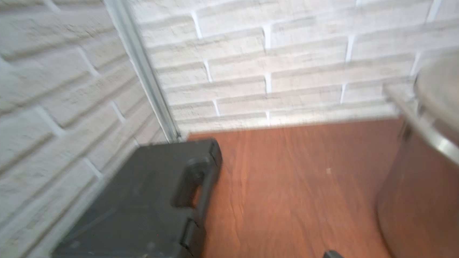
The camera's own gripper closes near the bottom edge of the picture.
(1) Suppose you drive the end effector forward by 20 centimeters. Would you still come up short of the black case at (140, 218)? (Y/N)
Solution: N
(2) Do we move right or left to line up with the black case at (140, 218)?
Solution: left
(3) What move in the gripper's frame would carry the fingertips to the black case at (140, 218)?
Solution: 12.0 centimeters left; 7.8 centimeters down; 10.3 centimeters forward
